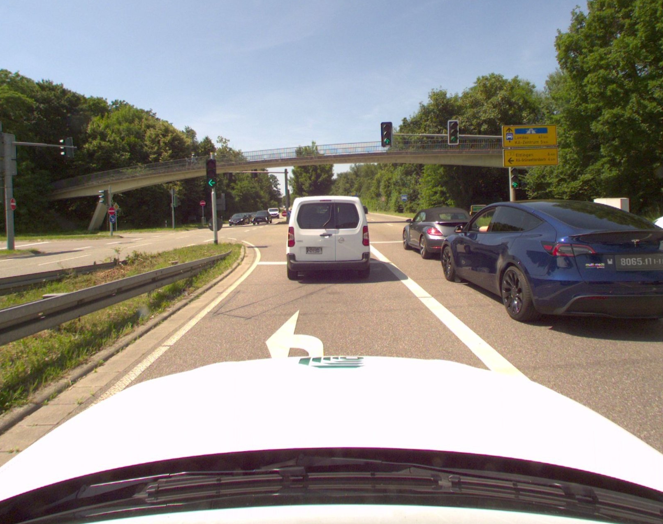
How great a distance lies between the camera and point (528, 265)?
5.06 metres

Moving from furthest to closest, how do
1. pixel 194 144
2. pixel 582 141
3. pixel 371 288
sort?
pixel 194 144
pixel 582 141
pixel 371 288

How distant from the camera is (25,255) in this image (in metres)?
18.8

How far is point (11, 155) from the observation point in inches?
753

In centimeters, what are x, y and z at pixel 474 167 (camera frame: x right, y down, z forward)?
(1449, -950, 3975)

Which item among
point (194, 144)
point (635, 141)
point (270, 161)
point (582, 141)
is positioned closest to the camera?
point (635, 141)

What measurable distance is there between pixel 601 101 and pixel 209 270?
2170cm

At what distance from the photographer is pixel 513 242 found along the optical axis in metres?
5.45

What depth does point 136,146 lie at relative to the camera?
2153 inches

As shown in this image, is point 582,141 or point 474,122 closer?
point 582,141

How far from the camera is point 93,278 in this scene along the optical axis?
8.47 metres

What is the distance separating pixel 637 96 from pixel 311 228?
64.9 ft

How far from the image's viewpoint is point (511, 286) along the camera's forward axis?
560cm

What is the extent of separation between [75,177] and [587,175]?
194ft

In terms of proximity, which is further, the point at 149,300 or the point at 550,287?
the point at 149,300

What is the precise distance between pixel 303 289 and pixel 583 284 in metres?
4.85

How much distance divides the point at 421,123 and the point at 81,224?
1632 inches

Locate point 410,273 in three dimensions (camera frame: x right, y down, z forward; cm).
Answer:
(181, 23, 930)

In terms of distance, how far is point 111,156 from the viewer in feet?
167

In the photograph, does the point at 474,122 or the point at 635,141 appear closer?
the point at 635,141

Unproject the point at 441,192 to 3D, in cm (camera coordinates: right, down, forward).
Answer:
(1268, -796, 4564)

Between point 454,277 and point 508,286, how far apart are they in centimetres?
246

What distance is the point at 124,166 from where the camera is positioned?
51877mm
